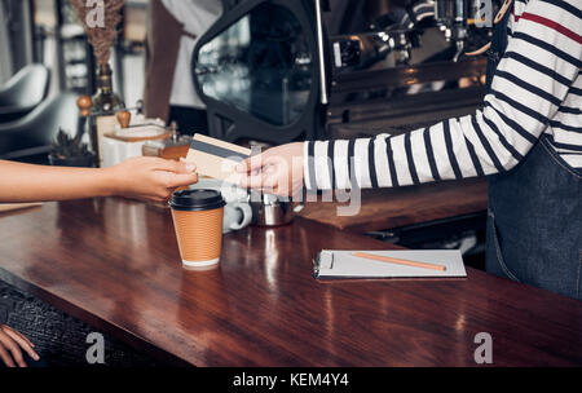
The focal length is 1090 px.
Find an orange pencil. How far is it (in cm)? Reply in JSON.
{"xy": [398, 261], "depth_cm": 153.1}
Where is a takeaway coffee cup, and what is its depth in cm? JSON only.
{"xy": [198, 225], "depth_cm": 151.4}
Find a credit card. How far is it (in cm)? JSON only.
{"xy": [215, 157], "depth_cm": 151.3}
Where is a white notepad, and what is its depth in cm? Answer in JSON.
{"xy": [387, 269], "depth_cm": 151.0}
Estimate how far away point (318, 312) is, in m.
1.384
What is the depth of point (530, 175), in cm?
153.6
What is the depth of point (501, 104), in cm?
142.5
